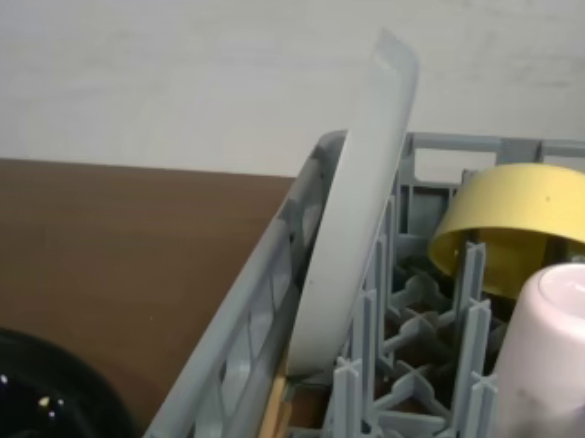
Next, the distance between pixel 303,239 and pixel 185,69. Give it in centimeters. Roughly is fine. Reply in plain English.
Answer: They're about 34 centimetres apart.
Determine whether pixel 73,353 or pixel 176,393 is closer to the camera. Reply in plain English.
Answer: Looks like pixel 176,393.
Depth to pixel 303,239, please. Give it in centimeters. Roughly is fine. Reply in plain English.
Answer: It's roughly 36 centimetres from the lens.
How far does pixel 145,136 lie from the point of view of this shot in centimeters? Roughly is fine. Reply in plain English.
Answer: Close to 67 centimetres.
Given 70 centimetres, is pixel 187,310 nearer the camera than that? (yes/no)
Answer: yes
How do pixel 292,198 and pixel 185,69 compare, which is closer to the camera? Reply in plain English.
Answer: Pixel 292,198 is closest.
